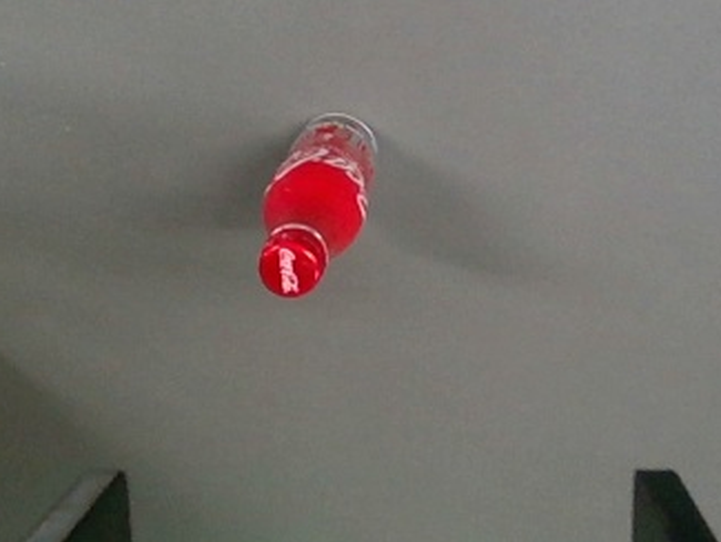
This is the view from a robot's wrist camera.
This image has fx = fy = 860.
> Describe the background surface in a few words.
A plain, smooth grey surface
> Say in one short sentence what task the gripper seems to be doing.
The open gripper seems to be approaching a bottle, perhaps to pick it up.
> need distance the spot at pixel column 533, row 3 to the red plastic bottle at column 311, row 203
Answer in inches. No need to be exact.
Roughly 8 inches.
> The spot at pixel column 216, row 156 is how far from the camera? Answer in inches. No need to be exact.
Close to 22 inches.
> Say which is more distant from the camera: the spot at pixel column 544, row 245 or the spot at pixel column 220, row 520.
The spot at pixel column 220, row 520, I'd say.
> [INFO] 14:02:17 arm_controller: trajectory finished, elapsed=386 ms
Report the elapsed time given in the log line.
386 ms
> Tell me: the spot at pixel column 160, row 23 or the red plastic bottle at column 311, row 203, which is nearer the camera?
I'd say the red plastic bottle at column 311, row 203.
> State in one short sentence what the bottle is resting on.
The bottle is standing on a plain grey surface.
